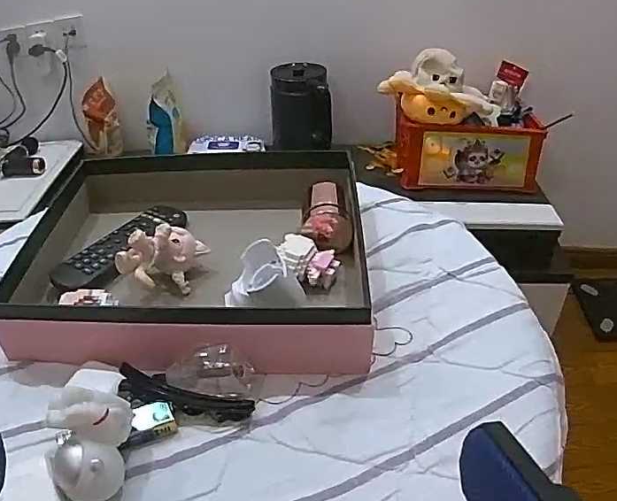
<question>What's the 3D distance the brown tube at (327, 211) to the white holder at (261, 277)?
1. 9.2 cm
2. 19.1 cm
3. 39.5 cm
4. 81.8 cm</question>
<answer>1. 9.2 cm</answer>
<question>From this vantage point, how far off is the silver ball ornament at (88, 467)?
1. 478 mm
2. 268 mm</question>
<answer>2. 268 mm</answer>
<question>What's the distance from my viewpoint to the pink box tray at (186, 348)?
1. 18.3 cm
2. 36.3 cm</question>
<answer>2. 36.3 cm</answer>
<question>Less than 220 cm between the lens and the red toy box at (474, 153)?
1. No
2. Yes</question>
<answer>2. Yes</answer>
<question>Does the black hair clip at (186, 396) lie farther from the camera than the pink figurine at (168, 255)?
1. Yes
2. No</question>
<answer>2. No</answer>
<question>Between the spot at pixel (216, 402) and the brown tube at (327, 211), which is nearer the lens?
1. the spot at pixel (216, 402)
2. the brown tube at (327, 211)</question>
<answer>1. the spot at pixel (216, 402)</answer>
